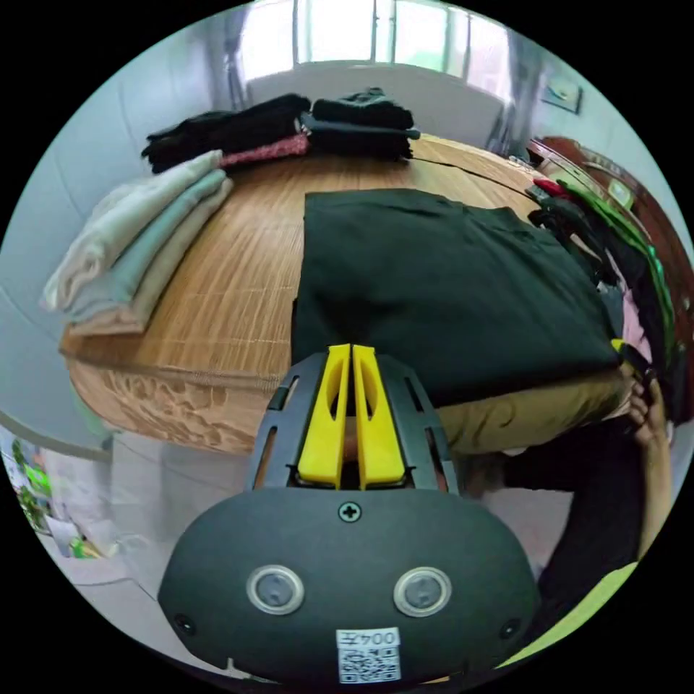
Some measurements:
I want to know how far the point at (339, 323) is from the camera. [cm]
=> 19.2 cm or so.
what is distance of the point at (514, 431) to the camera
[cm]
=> About 20.9 cm.
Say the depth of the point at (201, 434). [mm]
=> 224 mm, roughly.
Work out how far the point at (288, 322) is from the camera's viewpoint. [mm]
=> The depth is 214 mm.
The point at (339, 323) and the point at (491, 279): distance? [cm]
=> Best guess: 21.6 cm.
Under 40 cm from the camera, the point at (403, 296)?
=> Yep
